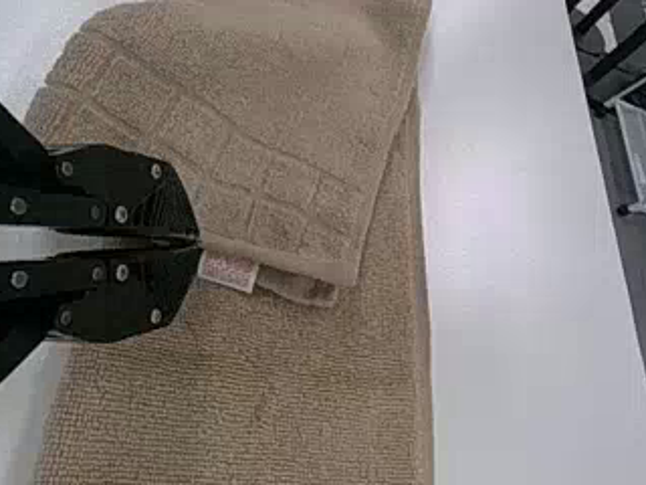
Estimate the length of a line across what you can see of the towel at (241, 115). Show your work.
Actual span ~ 17.4 cm
Edges: (58, 61), (387, 158)
Apparent span = sqrt((387 - 58)**2 + (158 - 61)**2) = 343 px
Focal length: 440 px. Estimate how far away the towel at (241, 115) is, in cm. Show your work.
Depth = focal length * actual span / apparent span = 440 * 17.4 / 343 = 22.3 cm
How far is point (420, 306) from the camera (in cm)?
24.5
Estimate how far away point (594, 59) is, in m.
2.059
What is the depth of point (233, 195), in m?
0.221
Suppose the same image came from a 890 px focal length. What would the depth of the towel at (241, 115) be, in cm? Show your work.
Depth = focal length * actual span / apparent span = 890 * 17.4 / 343 = 45.1 cm
